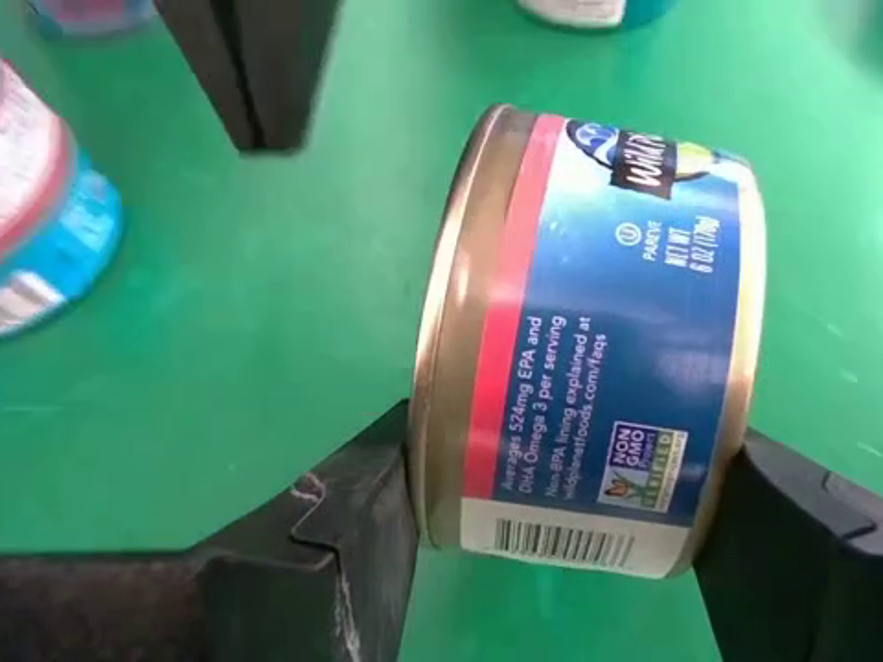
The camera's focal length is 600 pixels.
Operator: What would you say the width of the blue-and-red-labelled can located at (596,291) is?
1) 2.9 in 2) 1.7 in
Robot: 2
